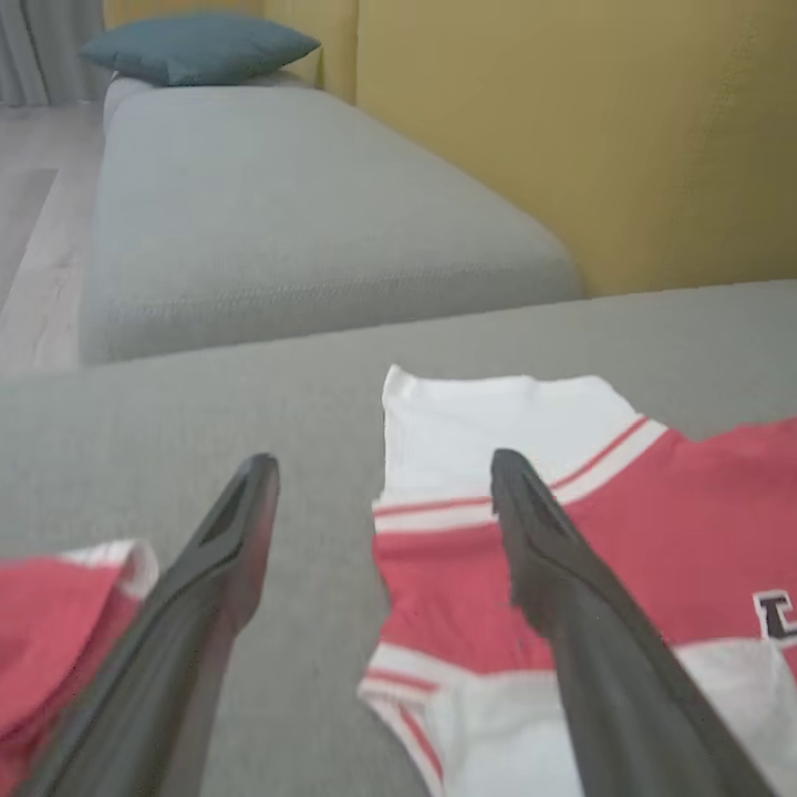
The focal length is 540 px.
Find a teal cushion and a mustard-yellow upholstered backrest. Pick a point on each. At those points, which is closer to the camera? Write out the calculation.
Teal cushion: at (197, 45), depth ≈ 132.0 cm
Mustard-yellow upholstered backrest: at (612, 134), depth ≈ 61.6 cm
Compare the depths: 61.6 < 132.0
Closer: mustard-yellow upholstered backrest
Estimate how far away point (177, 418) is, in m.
0.30
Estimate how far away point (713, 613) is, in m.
0.21
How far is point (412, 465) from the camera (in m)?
0.27
